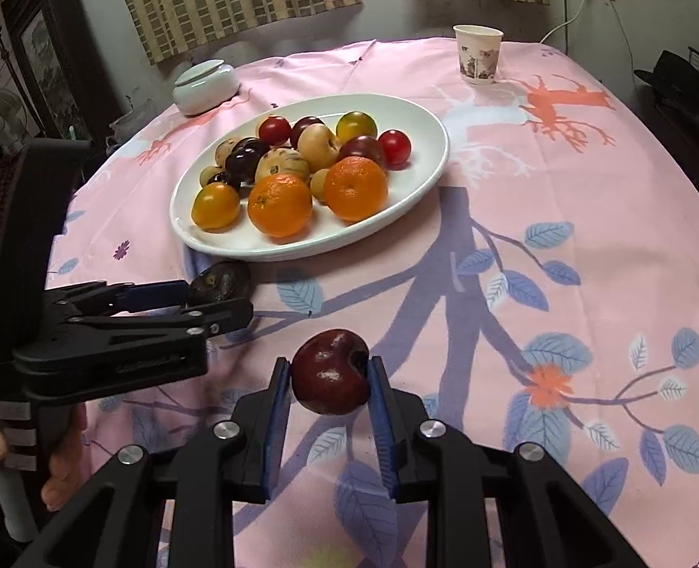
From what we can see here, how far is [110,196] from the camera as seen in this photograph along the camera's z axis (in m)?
0.392

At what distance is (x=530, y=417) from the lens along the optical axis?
0.449 feet

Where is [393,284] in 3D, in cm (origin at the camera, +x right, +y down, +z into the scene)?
(2.7, 0.0, 20.6)

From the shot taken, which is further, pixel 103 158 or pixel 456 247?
pixel 103 158

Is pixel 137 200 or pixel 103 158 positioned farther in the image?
pixel 103 158

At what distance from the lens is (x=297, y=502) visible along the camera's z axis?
134 millimetres

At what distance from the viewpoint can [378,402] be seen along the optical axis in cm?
9.6

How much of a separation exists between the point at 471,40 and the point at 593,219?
1.027 ft

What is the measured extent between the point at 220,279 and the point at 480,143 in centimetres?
26.2

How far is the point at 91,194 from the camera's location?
1.352 ft

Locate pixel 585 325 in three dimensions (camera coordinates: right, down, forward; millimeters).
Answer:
(139, 24, 157)

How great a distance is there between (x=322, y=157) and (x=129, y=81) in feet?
5.499

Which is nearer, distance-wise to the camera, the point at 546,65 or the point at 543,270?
the point at 543,270

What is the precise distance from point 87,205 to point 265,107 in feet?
1.068

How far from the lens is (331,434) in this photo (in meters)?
0.155

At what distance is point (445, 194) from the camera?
247mm

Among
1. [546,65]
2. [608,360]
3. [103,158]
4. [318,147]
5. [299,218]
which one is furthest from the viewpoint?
[103,158]

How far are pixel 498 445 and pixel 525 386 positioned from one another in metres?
0.034

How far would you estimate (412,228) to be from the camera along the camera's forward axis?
0.757 ft

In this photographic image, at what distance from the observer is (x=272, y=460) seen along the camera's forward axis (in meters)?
0.073

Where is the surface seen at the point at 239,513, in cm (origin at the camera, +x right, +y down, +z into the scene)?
(-5.3, 11.5, 12.9)

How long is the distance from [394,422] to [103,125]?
1.898 metres

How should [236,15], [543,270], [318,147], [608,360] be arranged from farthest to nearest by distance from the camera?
1. [236,15]
2. [318,147]
3. [543,270]
4. [608,360]
